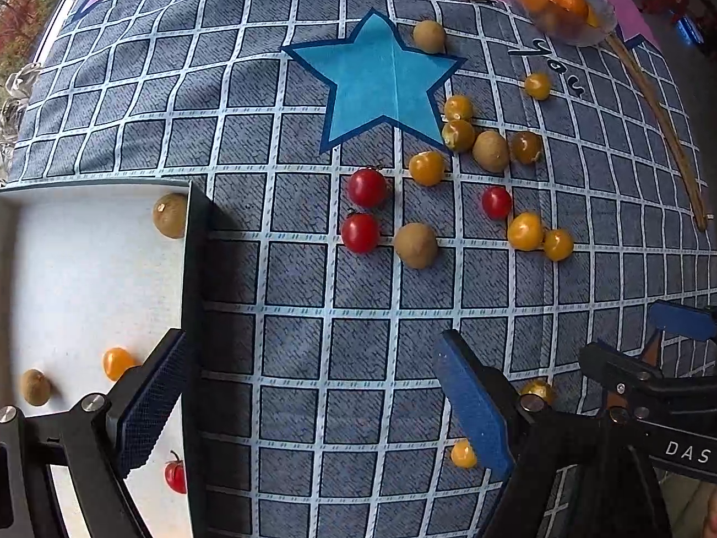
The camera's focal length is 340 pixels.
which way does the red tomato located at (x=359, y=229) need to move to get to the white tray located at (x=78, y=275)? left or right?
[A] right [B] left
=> B
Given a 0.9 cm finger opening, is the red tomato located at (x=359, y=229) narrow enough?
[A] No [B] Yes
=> A
